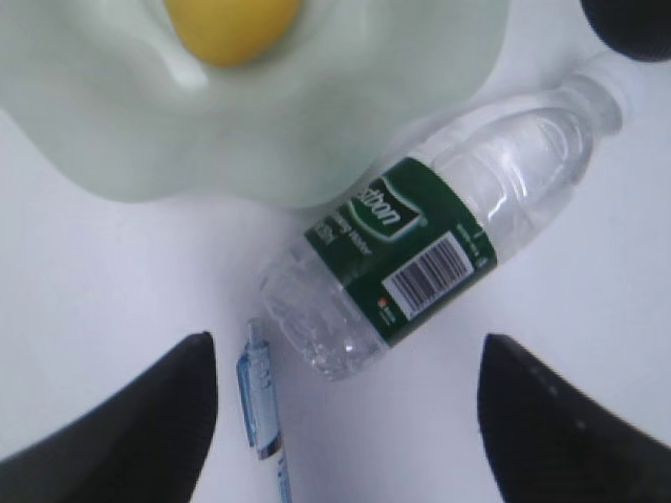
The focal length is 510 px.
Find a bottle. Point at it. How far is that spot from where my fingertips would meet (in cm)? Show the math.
Where the fingertips would meet: at (345, 366), depth ≈ 12.0 cm
Bottle: at (485, 183), depth ≈ 19.1 cm
Forward = object depth − fingertip depth = 19.1 − 12.0 = 7.1 cm
Right of the fingertips ≈ 5.3 cm
Down from the fingertips ≈ -4.9 cm
Distance = √(forward² + right² + down²) = √(7.1² + 5.3² + (-4.9)²) = 10.1 cm
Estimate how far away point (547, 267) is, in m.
0.253
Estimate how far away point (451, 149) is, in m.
0.197
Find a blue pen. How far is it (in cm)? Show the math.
Pixel: (255, 371)
Opposite edges: (244, 414), (277, 409)
Size in pixels = √((277 − 244)² + (414 − 409)²) = 33 px
Actual size ≈ 1.5 cm
Distance from the camera = focal length × actual size / size in pixels = 510 × 1.5 / 33 = 23.2 cm
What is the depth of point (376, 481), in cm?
25.2
